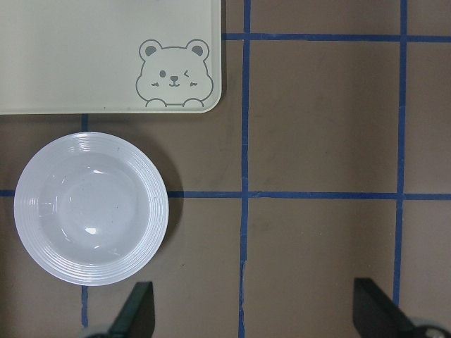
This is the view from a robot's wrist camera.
The white round plate is approximately 0.224 m in width.
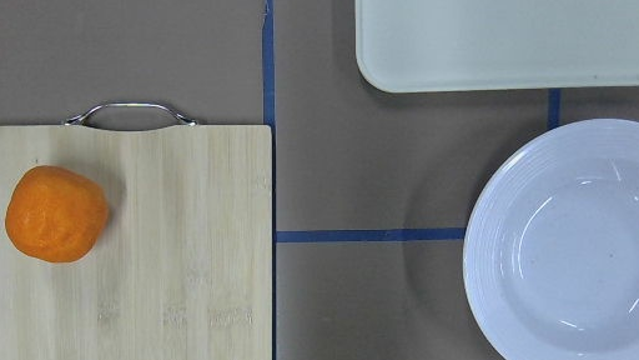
The orange is approximately 0.071 m in width.
